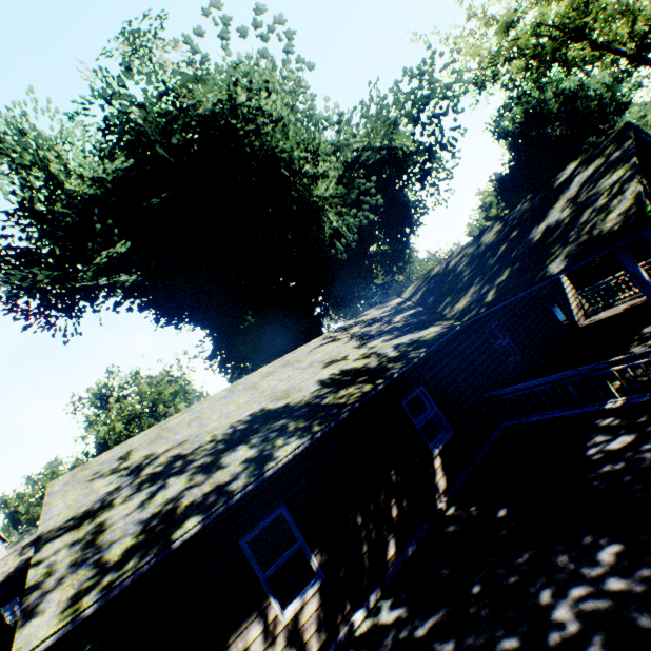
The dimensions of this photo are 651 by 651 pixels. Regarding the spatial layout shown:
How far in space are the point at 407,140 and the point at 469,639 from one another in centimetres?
2220

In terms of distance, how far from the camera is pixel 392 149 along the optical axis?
69.6ft

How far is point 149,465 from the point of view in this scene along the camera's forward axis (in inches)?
305

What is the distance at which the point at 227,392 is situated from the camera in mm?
11563

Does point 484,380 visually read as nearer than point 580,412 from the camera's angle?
No

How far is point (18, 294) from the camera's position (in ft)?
43.7

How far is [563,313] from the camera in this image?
15.5m

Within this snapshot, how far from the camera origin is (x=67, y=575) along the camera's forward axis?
4814 millimetres

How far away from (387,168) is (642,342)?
51.6 feet

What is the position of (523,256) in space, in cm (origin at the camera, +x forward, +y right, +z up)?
(915, 535, 186)

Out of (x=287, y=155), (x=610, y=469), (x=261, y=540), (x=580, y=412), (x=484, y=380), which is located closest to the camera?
(x=610, y=469)

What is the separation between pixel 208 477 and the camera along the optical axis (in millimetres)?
6108

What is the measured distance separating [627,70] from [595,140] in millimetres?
37681

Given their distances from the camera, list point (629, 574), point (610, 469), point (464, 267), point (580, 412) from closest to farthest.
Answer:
point (629, 574) → point (610, 469) → point (580, 412) → point (464, 267)

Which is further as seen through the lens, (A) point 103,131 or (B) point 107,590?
(A) point 103,131

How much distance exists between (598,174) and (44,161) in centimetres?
2019

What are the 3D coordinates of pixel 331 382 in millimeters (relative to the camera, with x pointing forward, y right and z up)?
(8588, 147, -1465)

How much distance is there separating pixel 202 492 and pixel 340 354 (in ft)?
20.0

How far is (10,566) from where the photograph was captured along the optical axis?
2723 centimetres

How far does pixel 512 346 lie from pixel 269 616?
11.1 meters

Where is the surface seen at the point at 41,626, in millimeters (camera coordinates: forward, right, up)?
(4034, -3399, -3602)

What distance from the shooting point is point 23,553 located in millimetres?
28419

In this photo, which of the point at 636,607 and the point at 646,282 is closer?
the point at 636,607
